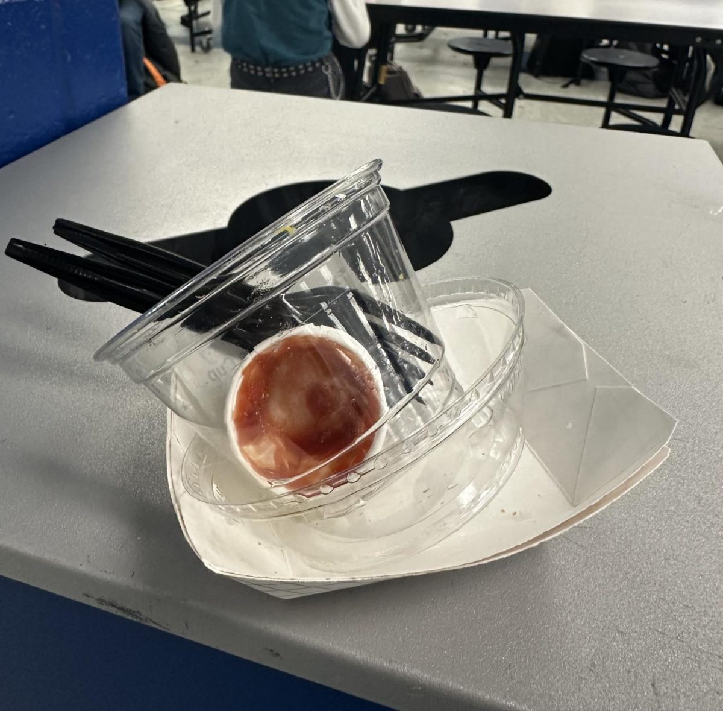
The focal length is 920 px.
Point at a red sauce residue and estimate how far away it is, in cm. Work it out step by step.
Position in the image: (305, 409)
Opposite edges: (250, 464), (357, 356)
Size in the image = sqrt((357 - 250)**2 + (464 - 356)**2) = 152 px
True size ~ 5.1 cm
Depth = focal length * true size / size in the image = 920 * 5.1 / 152 = 30.9 cm
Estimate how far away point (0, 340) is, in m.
0.435
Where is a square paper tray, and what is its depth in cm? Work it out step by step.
Position in the image: (525, 511)
Opposite edges: (203, 561), (666, 412)
Size in the image = sqrt((666 - 203)**2 + (561 - 412)**2) = 486 px
True size ~ 17.1 cm
Depth = focal length * true size / size in the image = 920 * 17.1 / 486 = 32.4 cm
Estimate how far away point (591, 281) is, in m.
0.470
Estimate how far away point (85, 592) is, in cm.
32.9
